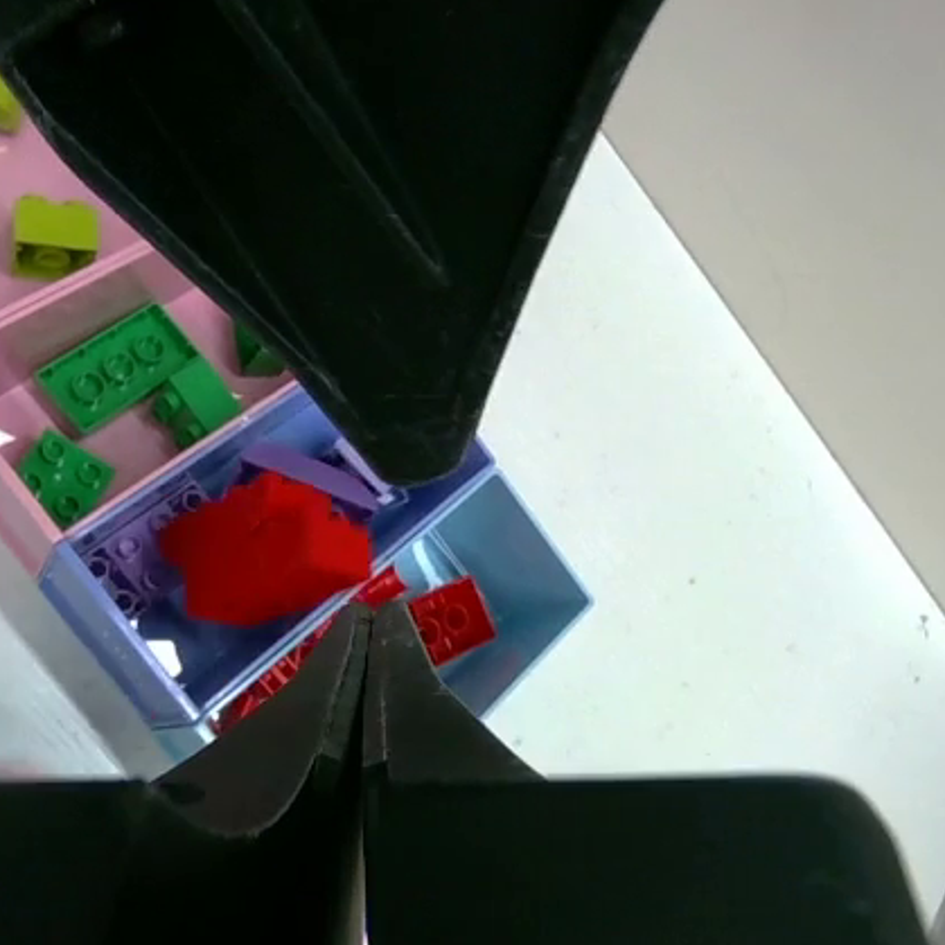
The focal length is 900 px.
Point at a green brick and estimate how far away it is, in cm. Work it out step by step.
Position in the image: (125, 361)
Opposite edges: (56, 405), (178, 332)
Span in pixels = √((178 − 56)² + (405 − 332)²) = 142 px
True span ≈ 6.2 cm
Depth = focal length × true span / span in pixels = 900 × 6.2 / 142 = 39.3 cm
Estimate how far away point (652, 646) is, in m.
0.486
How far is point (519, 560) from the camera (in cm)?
40.2
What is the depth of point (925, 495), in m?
0.562
